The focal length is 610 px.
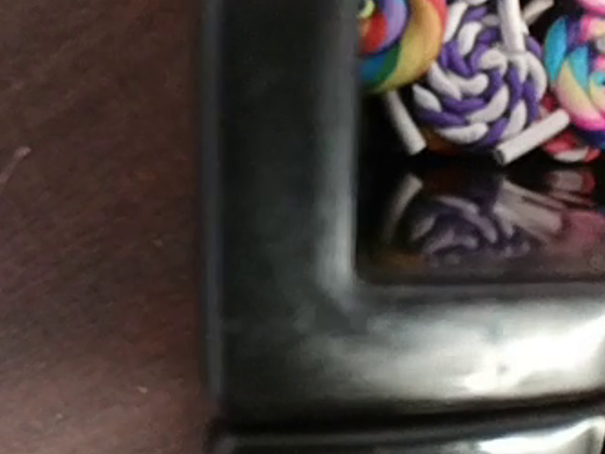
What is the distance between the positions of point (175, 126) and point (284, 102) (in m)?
0.071

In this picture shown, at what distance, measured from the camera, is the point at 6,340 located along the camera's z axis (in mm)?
116

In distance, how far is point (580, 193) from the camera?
0.086 m

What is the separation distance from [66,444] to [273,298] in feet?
0.325

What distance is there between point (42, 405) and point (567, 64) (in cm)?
12.5

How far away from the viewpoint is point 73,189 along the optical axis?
0.112 metres

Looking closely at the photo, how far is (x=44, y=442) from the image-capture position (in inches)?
4.80

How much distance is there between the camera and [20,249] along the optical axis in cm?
11.3

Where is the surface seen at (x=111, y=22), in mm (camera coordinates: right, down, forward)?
(-35, -38, 106)

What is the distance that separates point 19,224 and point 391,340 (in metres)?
0.089

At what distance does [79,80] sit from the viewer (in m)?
0.108

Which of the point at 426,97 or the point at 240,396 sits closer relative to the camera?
the point at 240,396

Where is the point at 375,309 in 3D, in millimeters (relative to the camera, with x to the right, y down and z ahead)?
(6, 7, 49)

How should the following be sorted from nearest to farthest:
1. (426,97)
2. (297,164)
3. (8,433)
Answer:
(297,164), (426,97), (8,433)

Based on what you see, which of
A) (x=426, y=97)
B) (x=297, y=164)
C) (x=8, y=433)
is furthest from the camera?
(x=8, y=433)

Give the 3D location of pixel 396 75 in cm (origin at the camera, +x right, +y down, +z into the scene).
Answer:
(1.5, -2.4, 9.5)

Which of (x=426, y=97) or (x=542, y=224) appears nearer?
(x=542, y=224)

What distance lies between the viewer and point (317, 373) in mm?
50

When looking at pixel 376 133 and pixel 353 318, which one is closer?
pixel 353 318

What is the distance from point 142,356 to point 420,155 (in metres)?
0.068

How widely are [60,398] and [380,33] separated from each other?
0.317ft

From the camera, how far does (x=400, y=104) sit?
3.88 inches

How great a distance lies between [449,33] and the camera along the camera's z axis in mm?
96
